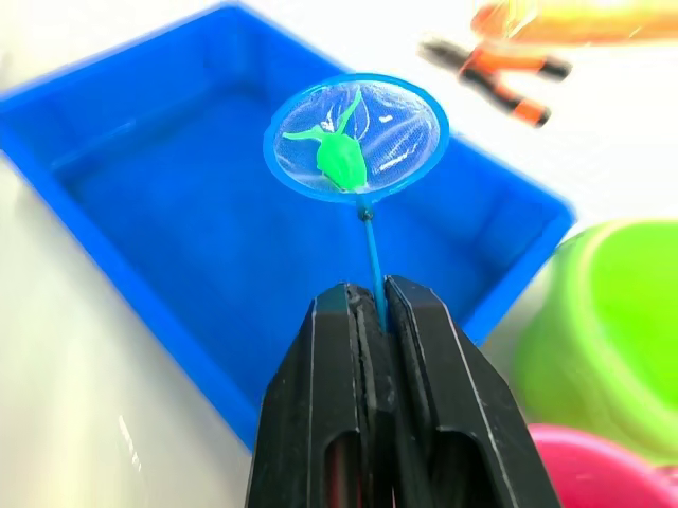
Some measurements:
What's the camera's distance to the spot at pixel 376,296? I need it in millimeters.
Around 93 millimeters
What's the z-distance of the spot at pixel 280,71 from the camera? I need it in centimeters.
Around 32.0 centimeters
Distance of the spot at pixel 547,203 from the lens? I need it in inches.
Around 8.4 inches
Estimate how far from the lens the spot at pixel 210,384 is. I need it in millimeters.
Around 162 millimeters
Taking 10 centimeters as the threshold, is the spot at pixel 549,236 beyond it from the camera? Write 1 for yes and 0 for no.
1
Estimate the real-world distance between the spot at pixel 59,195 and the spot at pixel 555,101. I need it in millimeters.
Around 415 millimeters
